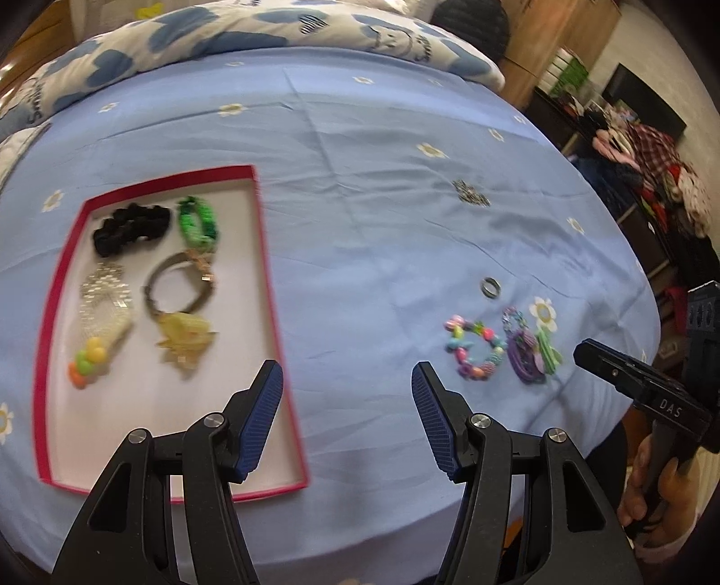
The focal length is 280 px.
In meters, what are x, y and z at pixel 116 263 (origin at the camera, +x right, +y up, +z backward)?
(-0.218, 0.031, -0.195)

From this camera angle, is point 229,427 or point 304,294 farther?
point 304,294

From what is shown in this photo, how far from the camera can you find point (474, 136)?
0.479 meters

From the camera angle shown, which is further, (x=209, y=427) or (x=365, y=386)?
(x=365, y=386)

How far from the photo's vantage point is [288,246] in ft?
0.798

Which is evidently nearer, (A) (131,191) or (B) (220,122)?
(A) (131,191)

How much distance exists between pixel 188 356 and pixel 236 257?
9.6 cm

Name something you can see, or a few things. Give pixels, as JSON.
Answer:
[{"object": "bangle", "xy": [178, 288]}, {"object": "ring", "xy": [490, 286]}, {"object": "silver chain", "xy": [470, 193]}, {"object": "folded blue-and-white quilt", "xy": [224, 32]}, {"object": "green bracelet", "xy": [197, 222]}, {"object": "colourful bead bracelet", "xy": [474, 353]}]

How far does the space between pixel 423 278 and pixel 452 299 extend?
0.034 meters

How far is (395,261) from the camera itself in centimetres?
25.8

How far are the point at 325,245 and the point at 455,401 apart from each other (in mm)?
195

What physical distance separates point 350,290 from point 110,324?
0.202 metres

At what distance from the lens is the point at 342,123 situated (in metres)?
0.372

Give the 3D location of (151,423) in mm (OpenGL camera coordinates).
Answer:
(-136, -88, -142)

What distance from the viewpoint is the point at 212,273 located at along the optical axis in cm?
19.4

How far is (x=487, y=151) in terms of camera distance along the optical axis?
0.455 metres

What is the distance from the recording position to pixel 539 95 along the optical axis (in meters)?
1.233

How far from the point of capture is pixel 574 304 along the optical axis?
27.5 centimetres
